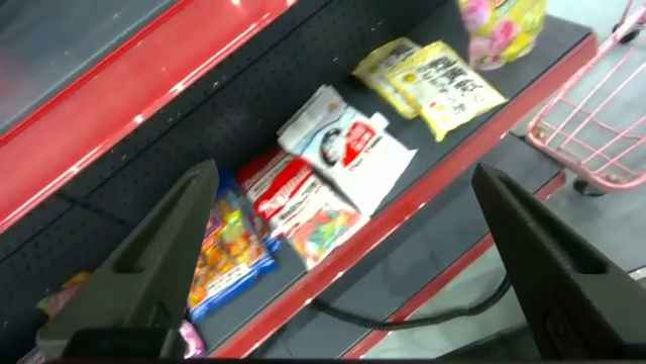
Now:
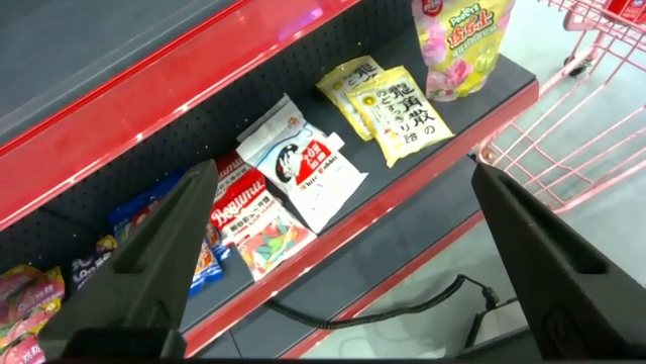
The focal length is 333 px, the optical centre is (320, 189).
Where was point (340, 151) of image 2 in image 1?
[385, 130]
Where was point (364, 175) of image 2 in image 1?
[413, 152]
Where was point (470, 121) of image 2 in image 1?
[524, 84]
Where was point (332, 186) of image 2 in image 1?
[380, 166]
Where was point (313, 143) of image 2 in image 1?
[356, 124]
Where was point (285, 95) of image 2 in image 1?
[322, 85]
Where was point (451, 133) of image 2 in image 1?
[504, 99]
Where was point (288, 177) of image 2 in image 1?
[333, 161]
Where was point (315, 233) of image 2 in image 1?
[367, 215]
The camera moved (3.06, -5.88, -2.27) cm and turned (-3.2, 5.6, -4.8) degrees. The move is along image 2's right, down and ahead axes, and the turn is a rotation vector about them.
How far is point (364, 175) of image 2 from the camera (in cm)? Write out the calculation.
Same point in image 1: (413, 152)
Lens distortion: small
Without the rotation = (413, 152) rotated by (3.2, -5.6, 4.8) degrees = (383, 141)
Parallax in y = 141 − 175 = -34 px
Pixels from centre = 141 − 189 = -48 px
Depth = (focal length × move down − pixels from centre × move ahead) / parallax = (333 × (-5.88) − (-48) × (-2.27)) / (-34) = (-1958.04 − 108.96) / (-34) = -2067 / (-34) = 60.8 cm
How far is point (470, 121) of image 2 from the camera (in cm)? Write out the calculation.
Same point in image 1: (524, 84)
Lens distortion: small
Without the rotation = (524, 84) rotated by (3.2, -5.6, 4.8) degrees = (493, 85)
Parallax in y = 85 − 121 = -36 px
Pixels from centre = 85 − 189 = -104 px
Depth = (focal length × move down − pixels from centre × move ahead) / parallax = (333 × (-5.88) − (-104) × (-2.27)) / (-36) = (-1958.04 − 236.08) / (-36) = -2194.12 / (-36) = 60.9 cm
